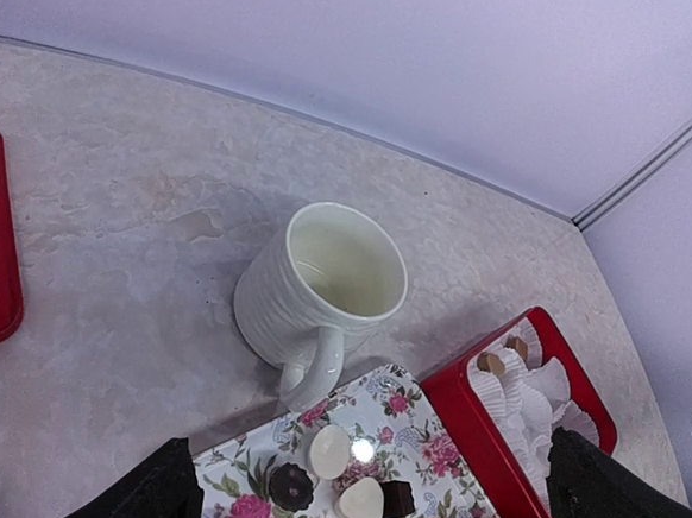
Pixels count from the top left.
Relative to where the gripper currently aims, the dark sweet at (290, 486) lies 4.6 cm to the left and 13.0 cm down.
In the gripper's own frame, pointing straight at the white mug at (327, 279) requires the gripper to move down.
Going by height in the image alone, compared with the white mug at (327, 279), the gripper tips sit lower.
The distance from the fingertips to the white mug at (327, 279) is 23.0 cm.
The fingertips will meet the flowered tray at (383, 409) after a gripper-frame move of 1.2 cm to the right, 15.5 cm down and 16.4 cm forward.
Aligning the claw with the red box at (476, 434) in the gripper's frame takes 8.2 cm to the right and 16.4 cm down.
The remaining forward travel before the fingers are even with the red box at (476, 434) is 14.1 cm.
